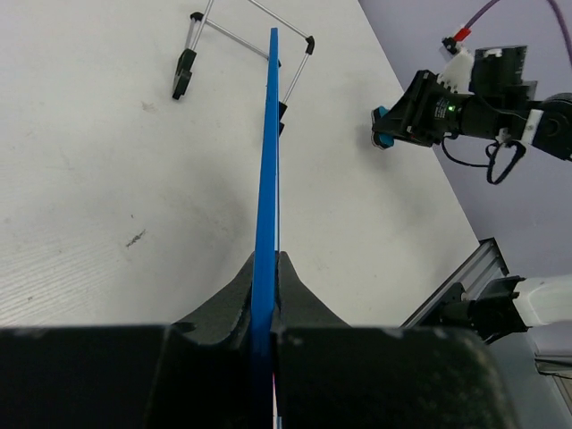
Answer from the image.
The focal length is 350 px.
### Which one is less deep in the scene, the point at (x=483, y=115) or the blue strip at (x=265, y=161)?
The blue strip at (x=265, y=161) is closest.

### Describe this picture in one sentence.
A wrist camera looks past dark gripper fingers and a thin blue object seen edge-on toward a pale table with a metal-tube frame, with parts of another robot arm on the right.

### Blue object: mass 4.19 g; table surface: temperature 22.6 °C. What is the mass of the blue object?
The blue object has a mass of 4.19 g.

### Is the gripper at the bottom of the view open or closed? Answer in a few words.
Closed on a thin object.

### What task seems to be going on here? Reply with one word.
Placing

